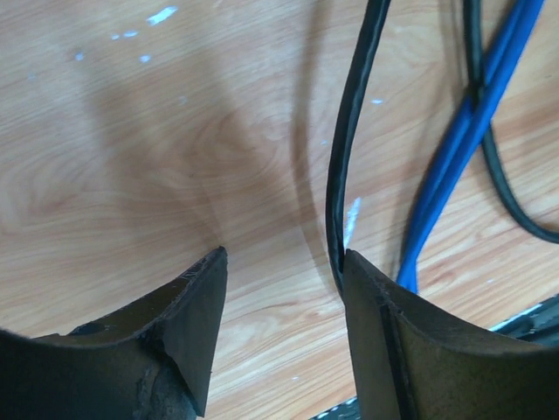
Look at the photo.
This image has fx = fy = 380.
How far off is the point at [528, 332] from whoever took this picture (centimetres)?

About 23.9 centimetres.

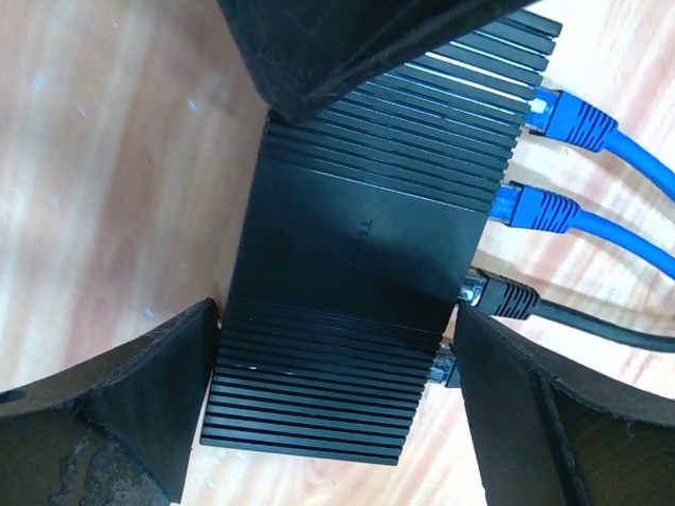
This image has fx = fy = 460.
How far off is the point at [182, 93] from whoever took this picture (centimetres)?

About 12.9 centimetres.

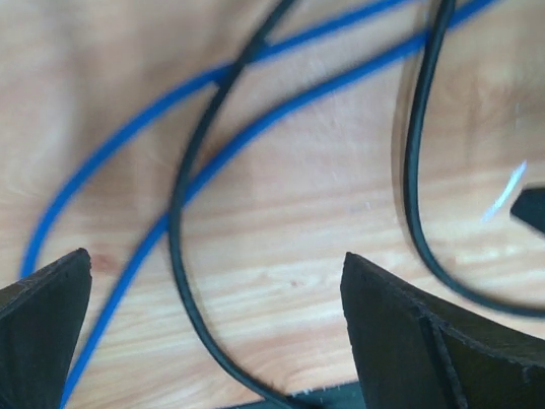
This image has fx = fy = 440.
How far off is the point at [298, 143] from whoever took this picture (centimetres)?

About 20.7 centimetres.

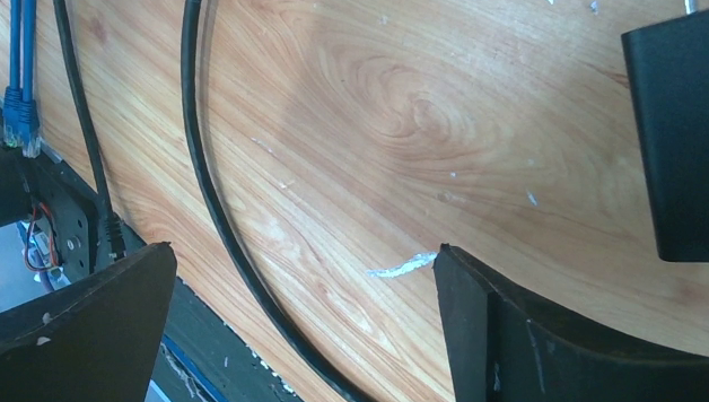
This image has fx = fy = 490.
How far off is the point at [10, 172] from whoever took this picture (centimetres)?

About 34.2 centimetres.

